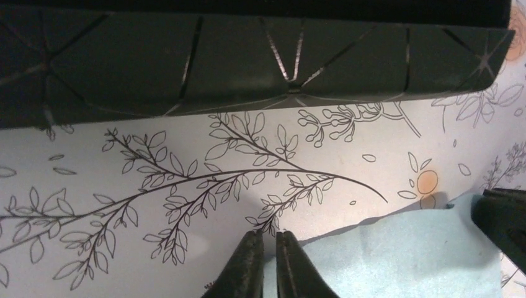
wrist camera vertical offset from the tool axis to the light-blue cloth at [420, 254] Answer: down: 2.6 cm
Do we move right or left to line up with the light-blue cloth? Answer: right
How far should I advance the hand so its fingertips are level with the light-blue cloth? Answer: about 2.1 cm
